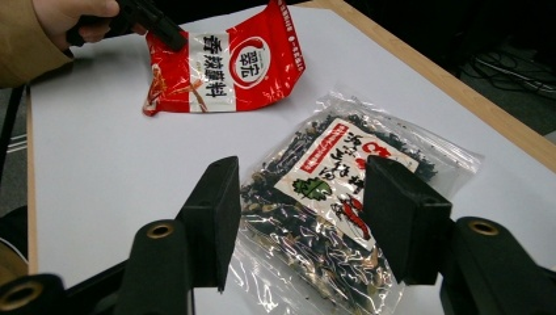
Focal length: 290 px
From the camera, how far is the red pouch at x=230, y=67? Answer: 39.8 centimeters
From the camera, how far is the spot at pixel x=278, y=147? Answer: 30.7 centimeters
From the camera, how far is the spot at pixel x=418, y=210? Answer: 6.9 centimeters
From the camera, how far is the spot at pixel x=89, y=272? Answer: 24.1 centimeters
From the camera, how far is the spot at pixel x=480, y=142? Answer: 34.4 centimeters
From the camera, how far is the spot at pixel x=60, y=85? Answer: 38.7 centimeters
